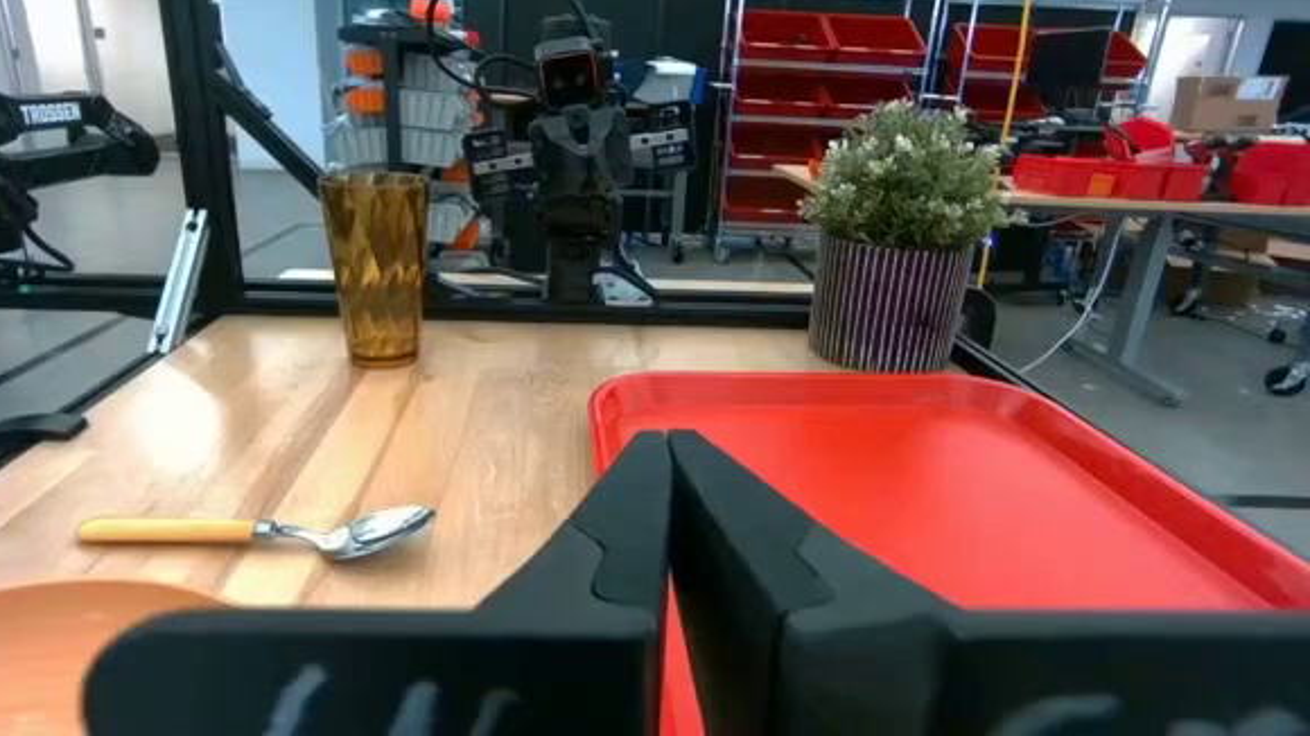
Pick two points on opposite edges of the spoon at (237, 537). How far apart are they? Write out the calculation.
Actual size ≈ 17.8 cm
Endpoints: (89, 543), (416, 531)
Apparent size = √((416 - 89)² + (543 - 531)²) = 327 px
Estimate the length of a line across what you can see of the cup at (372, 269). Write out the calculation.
Actual size ≈ 7.1 cm
Endpoints: (335, 269), (423, 269)
Apparent size = 423 - 335 = 88 px
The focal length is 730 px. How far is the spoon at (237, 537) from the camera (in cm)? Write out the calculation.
Distance from the camera = focal length · actual size / apparent size = 730 · 17.8 / 327 = 39.7 cm
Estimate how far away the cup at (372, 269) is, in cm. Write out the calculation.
Distance from the camera = focal length · actual size / apparent size = 730 · 7.1 / 88 = 58.9 cm
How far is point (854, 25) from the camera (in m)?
4.283
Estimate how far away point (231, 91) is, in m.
0.685
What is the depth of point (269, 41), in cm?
496.2
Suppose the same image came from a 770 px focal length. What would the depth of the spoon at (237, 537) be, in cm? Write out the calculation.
Distance from the camera = focal length · actual size / apparent size = 770 · 17.8 / 327 = 41.9 cm
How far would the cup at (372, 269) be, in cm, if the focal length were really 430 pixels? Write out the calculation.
Distance from the camera = focal length · actual size / apparent size = 430 · 7.1 / 88 = 34.7 cm
